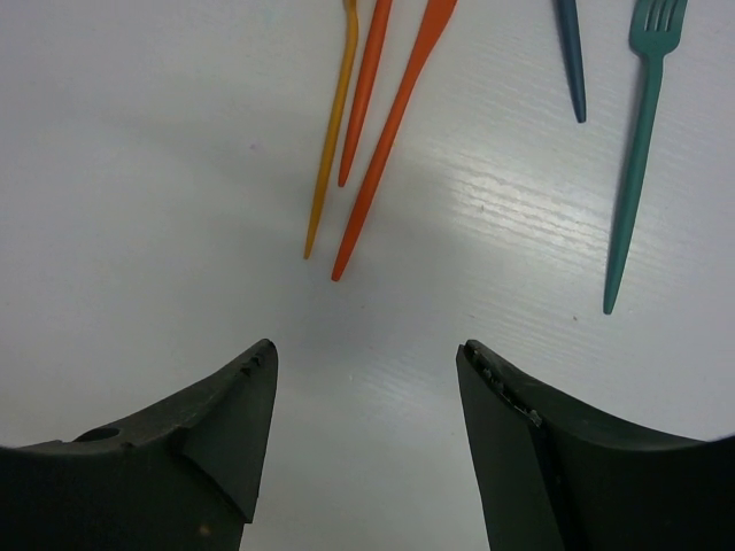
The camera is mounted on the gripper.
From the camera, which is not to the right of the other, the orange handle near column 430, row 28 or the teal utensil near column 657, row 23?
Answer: the orange handle
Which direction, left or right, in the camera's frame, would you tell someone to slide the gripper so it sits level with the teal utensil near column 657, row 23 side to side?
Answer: right
